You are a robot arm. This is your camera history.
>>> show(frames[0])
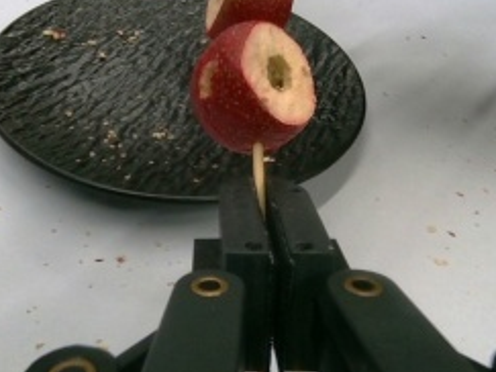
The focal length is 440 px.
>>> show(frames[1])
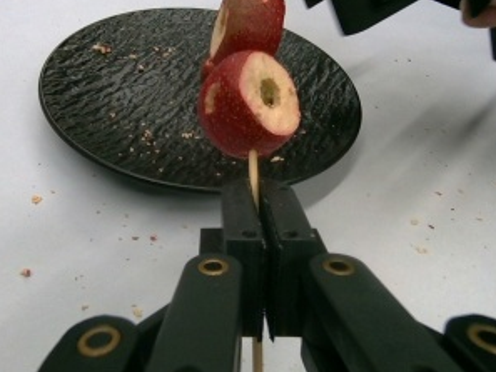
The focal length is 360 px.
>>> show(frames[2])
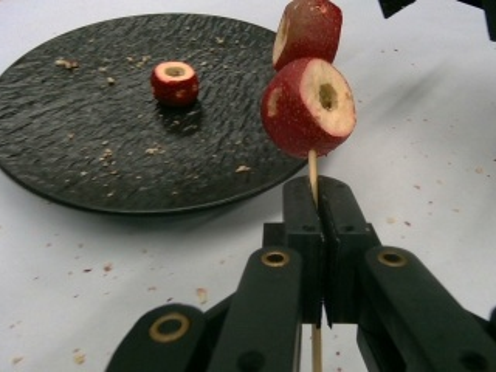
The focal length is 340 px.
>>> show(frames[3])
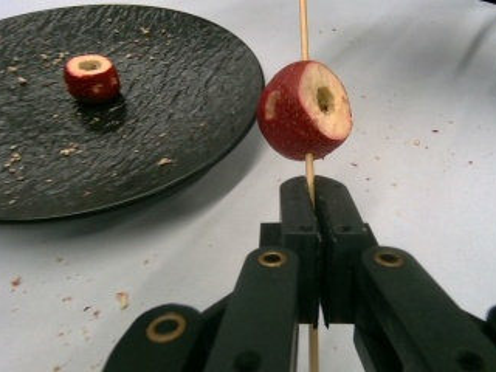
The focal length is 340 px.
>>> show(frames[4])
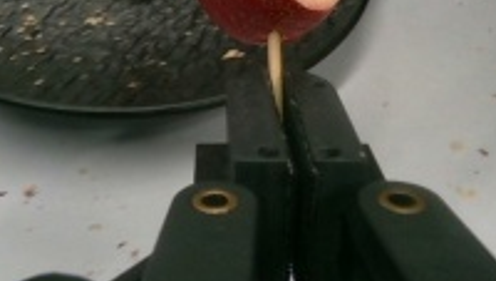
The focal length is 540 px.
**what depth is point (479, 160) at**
About 19.6cm

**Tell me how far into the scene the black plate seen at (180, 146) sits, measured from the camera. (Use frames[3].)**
About 18.3cm

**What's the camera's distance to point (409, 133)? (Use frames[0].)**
About 27.2cm

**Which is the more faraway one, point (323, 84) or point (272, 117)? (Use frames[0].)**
Point (323, 84)

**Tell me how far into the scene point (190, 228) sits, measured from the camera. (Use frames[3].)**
About 16.8cm

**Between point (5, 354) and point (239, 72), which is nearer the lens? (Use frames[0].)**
Point (239, 72)

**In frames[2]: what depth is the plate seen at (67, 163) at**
About 18.2cm

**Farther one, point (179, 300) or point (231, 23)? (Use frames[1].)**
Point (231, 23)

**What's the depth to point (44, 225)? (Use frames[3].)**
About 16.8cm

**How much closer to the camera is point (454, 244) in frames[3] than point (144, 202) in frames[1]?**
2.8cm

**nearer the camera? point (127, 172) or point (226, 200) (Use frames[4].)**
Point (226, 200)

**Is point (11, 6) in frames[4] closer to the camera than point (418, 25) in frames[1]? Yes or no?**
Yes

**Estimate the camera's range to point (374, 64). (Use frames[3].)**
About 27.4cm

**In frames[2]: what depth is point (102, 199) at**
About 16.1cm

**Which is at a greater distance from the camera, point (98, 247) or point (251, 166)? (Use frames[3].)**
Point (251, 166)

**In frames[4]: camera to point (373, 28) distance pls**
About 23.1cm

